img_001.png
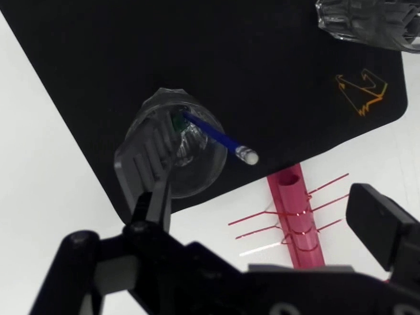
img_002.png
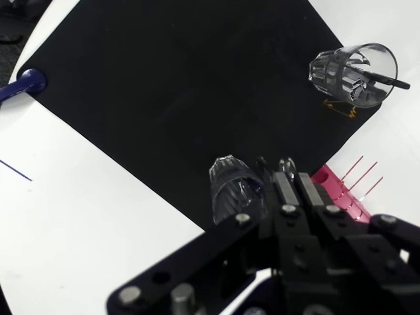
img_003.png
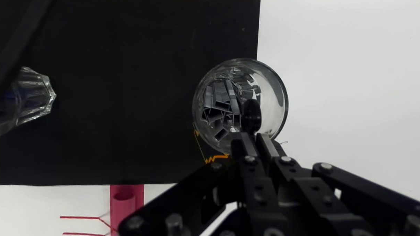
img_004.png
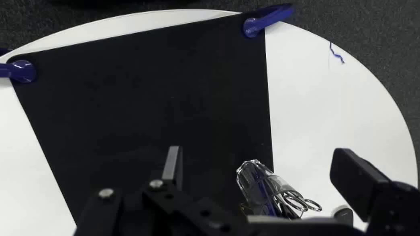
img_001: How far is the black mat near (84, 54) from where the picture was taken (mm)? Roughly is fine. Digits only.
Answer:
348
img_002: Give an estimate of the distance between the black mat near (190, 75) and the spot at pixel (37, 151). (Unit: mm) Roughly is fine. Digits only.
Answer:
247
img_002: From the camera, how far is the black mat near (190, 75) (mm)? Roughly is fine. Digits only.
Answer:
509
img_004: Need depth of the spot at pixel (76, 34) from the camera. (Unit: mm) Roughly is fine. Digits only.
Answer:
392
